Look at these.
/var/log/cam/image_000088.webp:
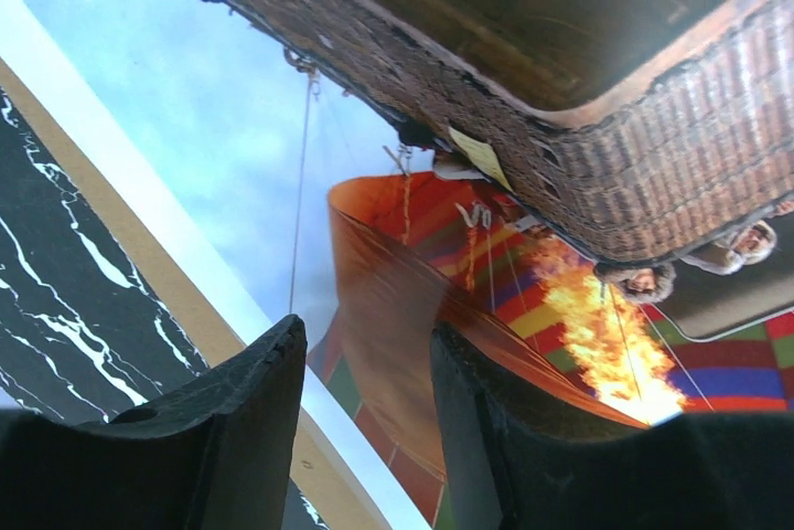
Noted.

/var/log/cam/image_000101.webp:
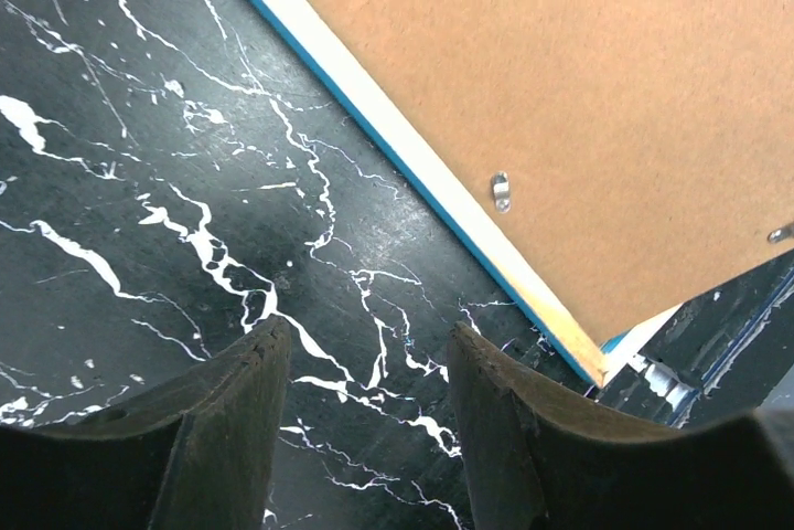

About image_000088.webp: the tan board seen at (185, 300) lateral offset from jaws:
Left by 69 millimetres.
